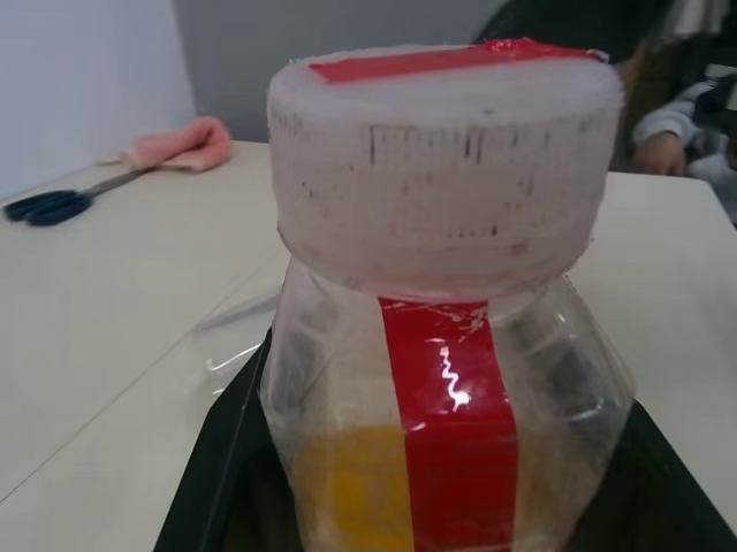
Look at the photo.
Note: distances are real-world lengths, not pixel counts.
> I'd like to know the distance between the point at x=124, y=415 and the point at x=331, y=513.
9.2 in
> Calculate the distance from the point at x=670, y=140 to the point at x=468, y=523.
40.5 in
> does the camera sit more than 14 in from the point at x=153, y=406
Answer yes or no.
no
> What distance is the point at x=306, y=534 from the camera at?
2.5 in
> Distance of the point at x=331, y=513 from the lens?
2.4 in
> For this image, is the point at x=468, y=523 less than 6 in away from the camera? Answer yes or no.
yes
